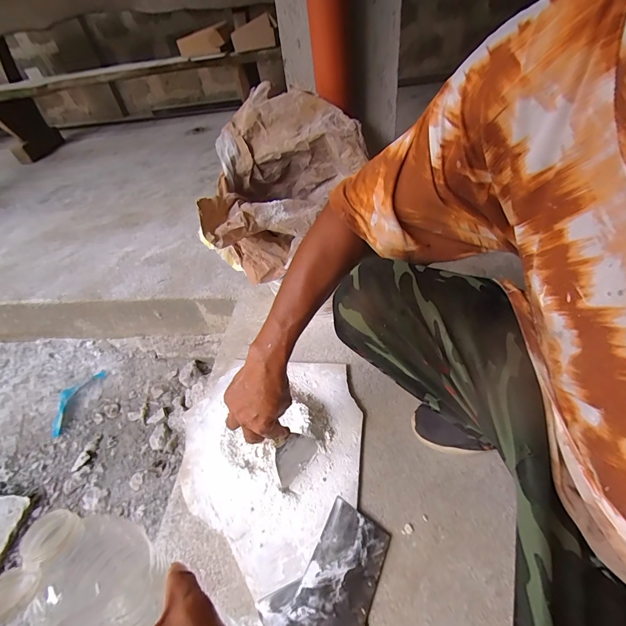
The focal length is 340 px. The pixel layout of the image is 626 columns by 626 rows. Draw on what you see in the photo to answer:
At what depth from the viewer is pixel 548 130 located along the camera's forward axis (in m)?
0.232

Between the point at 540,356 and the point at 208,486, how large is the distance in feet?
1.896

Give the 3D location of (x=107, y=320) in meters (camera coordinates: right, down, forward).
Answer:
(-0.675, 0.025, 1.110)

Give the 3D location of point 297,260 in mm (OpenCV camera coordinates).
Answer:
(-20, -69, 443)

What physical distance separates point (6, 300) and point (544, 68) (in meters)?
1.447

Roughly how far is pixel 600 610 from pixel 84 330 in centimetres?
135.9

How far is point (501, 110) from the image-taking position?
249 millimetres

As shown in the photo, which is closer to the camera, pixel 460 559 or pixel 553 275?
pixel 553 275

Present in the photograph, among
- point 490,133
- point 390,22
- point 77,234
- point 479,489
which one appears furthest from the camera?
point 77,234

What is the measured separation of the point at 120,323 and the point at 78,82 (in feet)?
5.571

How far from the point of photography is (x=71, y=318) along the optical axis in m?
1.118

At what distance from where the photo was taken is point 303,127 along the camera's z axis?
0.693m

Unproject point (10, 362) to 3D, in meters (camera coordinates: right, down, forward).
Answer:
(-1.060, 0.172, 1.184)

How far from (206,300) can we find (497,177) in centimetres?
87.4

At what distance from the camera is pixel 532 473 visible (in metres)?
0.294

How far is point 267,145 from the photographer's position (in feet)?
2.258

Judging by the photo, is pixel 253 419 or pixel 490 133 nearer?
pixel 490 133

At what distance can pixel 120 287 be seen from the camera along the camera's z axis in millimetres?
1081

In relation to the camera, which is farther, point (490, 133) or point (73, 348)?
point (73, 348)

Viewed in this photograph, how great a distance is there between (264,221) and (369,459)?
470 millimetres

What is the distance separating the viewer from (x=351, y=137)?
2.194 ft

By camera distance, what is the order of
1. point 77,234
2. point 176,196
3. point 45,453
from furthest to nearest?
point 176,196, point 77,234, point 45,453

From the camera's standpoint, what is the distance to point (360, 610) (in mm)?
473
